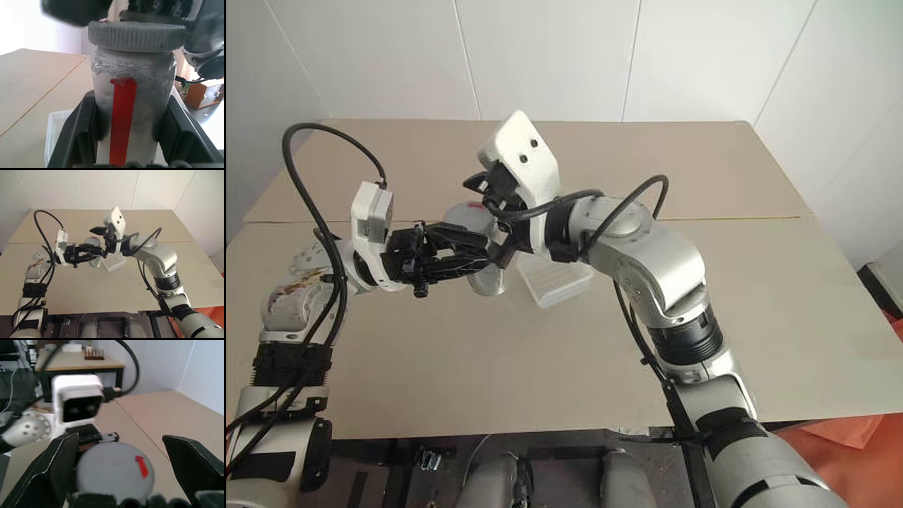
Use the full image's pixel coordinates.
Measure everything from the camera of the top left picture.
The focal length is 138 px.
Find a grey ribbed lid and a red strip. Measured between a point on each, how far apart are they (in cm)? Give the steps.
Grey ribbed lid: pixel (136, 35), depth ≈ 5.3 cm
Red strip: pixel (122, 119), depth ≈ 6.4 cm
Difference across the image ≈ 3.6 cm
Depth difference = 6.4 - 5.3 = 1.1 cm
Straight-line distance = √(difference across the image² + depth difference²) = √(3.6² + 1.1²) = 3.8 cm
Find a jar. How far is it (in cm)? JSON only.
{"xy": [133, 95], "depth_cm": 5.9}
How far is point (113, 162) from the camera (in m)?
0.077
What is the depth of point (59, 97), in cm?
37.8
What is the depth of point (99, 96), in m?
0.068
